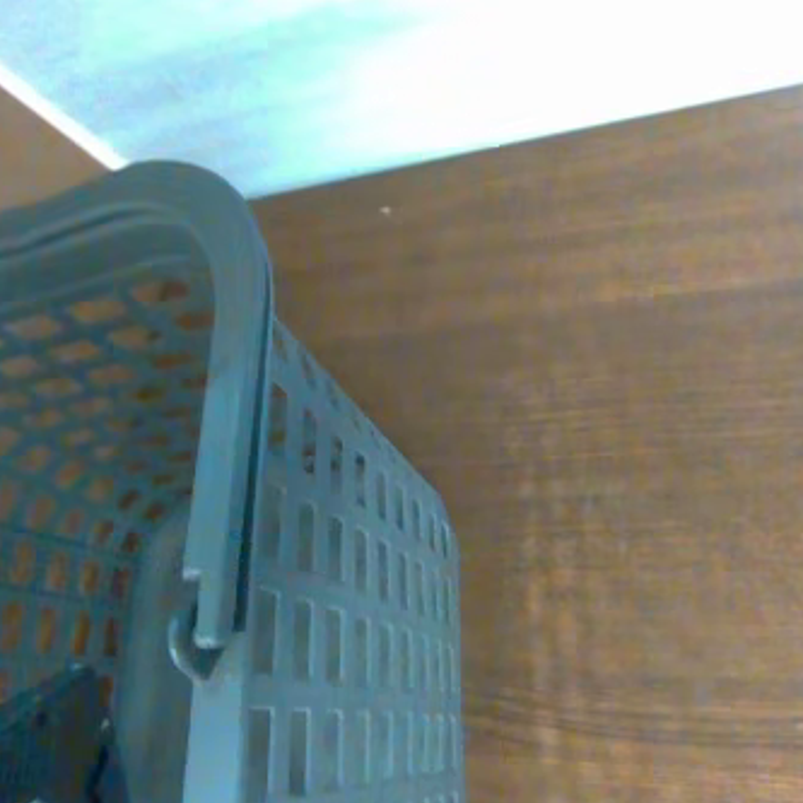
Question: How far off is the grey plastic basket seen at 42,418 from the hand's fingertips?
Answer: It's 40.3 cm.

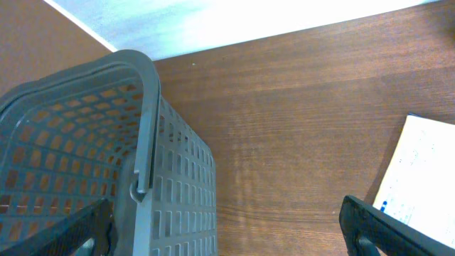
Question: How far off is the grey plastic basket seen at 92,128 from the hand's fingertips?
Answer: It's 43.7 cm.

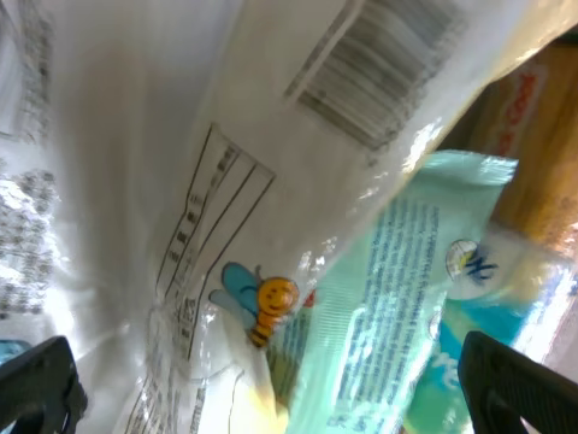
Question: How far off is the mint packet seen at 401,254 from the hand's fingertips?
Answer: It's 4.2 cm.

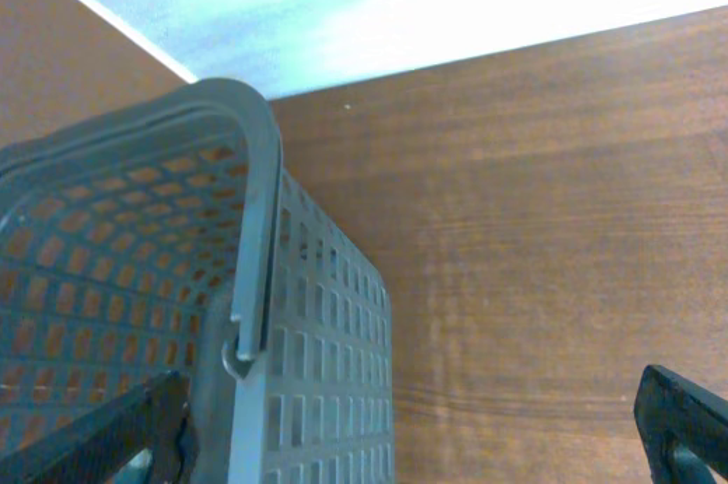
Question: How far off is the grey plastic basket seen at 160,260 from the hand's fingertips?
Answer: It's 43.6 cm.

